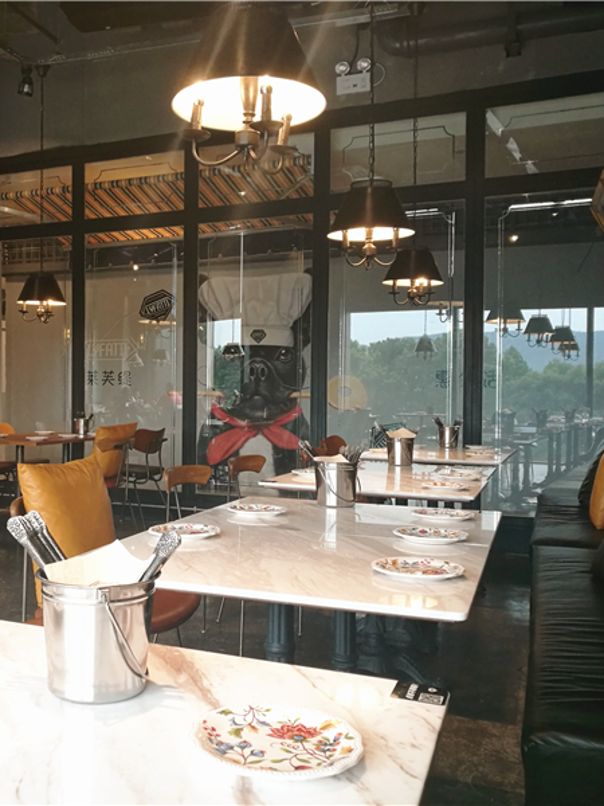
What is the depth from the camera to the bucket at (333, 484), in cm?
243.0
